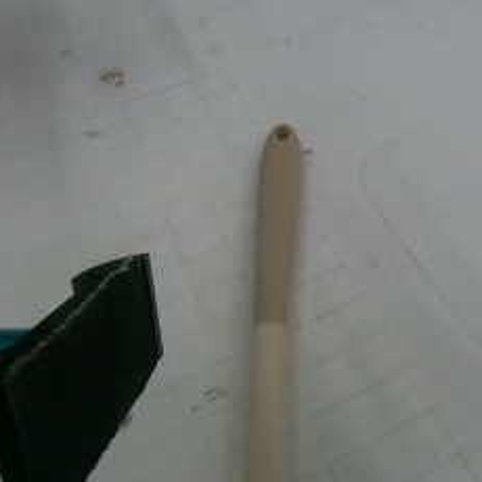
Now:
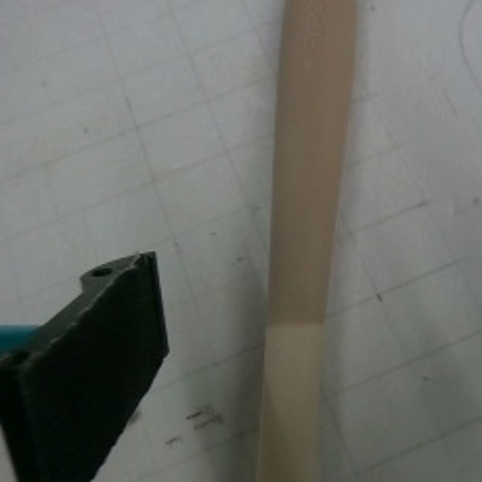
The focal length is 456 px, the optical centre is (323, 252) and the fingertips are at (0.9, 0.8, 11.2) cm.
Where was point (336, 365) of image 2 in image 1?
[294, 358]
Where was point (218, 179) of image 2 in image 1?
[222, 259]
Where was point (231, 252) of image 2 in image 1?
[231, 299]
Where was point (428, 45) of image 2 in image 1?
[343, 181]
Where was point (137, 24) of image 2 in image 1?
[172, 176]
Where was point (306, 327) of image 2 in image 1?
[275, 326]
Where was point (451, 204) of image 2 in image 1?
[359, 265]
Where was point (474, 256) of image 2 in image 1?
[374, 292]
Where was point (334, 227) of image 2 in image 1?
[290, 277]
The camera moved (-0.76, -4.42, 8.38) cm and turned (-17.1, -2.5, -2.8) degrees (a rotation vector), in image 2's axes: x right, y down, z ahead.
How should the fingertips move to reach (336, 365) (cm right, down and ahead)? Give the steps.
Same point in image 1: (294, 358)
Lens distortion: small
With the camera's turn undone = (294, 358) rotated by (17.1, 2.5, 2.8) degrees = (313, 219)
Shift in y = 219 − 365 = -146 px
Pixels from centre = 219 − 252 = -33 px
Depth = (focal length × move down − pixels from centre × move ahead) / shift = (456 × (-4.42) − (-33) × 8.38) / (-146) = (-2015.52 − (-276.54)) / (-146) = -1738.98 / (-146) = 11.9 cm
Right of the camera = (x − centre x) × depth / focal length = (336 − 323) × 11.9 / 456 = 0.3 cm
Down from the camera = (y − centre y) × depth / focal length = (365 − 252) × 11.9 / 456 = 2.9 cm
From the fingertips = (right, down, depth) − fingertips = (0.3, 2.9, 11.9) − (0.9, 0.8, 11.2) = (-0.6, 2.1, 0.7) cm
Would the fingertips close on that exact spot? no
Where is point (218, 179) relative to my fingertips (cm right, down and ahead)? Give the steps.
Same point in image 1: (222, 259)
Lens distortion: small
With the camera's turn undone = (222, 259) rotated by (17.1, 2.5, 2.8) degrees = (242, 115)
Shift in y = 115 − 179 = -64 px
Pixels from centre = 115 − 252 = -137 px
Depth = (focal length × move down − pixels from centre × move ahead) / shift = (456 × (-4.42) − (-137) × 8.38) / (-64) = (-2015.52 − (-1148.06)) / (-64) = -867.46 / (-64) = 13.6 cm
Right of the camera = (x − centre x) × depth / focal length = (218 − 323) × 13.6 / 456 = -3.1 cm
Down from the camera = (y − centre y) × depth / focal length = (179 − 252) × 13.6 / 456 = -2.2 cm
From the fingertips = (right, down, depth) − fingertips = (-3.1, -2.2, 13.6) − (0.9, 0.8, 11.2) = (-4.0, -3.0, 2.4) cm
Would the fingertips close on that exact spot? no
